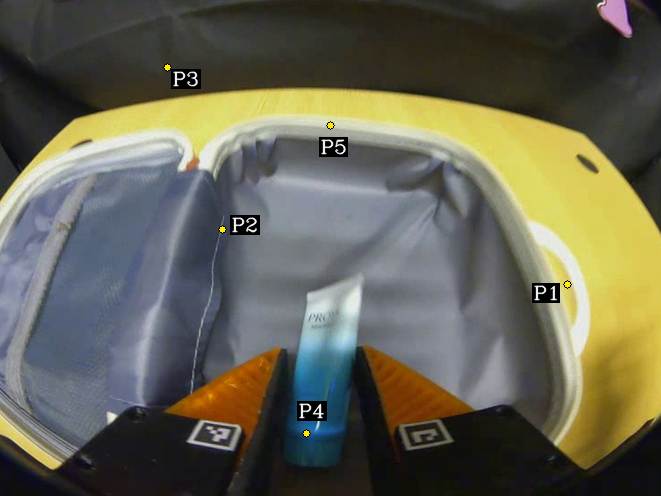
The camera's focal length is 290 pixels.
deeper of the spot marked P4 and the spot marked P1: spot marked P1
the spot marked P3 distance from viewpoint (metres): 0.296
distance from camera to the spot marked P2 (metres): 0.174
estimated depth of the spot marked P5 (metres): 0.188
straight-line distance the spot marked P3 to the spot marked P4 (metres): 0.504
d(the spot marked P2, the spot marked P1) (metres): 0.318
